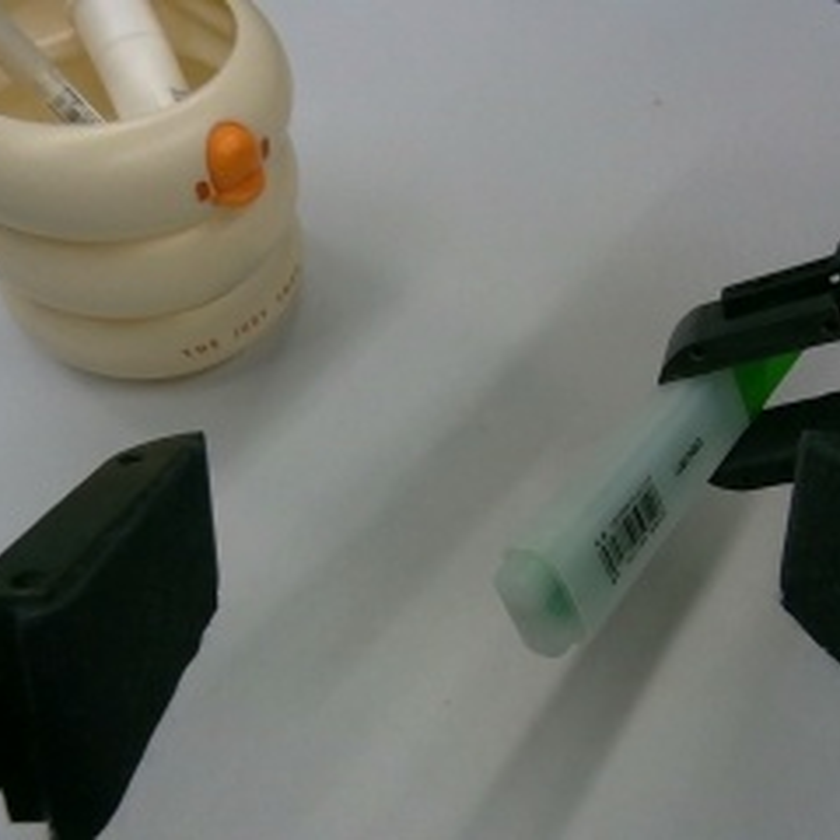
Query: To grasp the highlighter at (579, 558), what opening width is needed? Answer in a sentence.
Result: Side to side, the width of the highlighter at (579, 558) is about 0.023 m.
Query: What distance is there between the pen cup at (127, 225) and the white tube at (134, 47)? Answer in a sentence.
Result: The direct distance between the pen cup at (127, 225) and the white tube at (134, 47) works out to 0.065 m.
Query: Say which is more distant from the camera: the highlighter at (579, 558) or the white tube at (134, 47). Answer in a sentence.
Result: Measured from the camera, the farther of the highlighter at (579, 558) and the white tube at (134, 47) is the white tube.
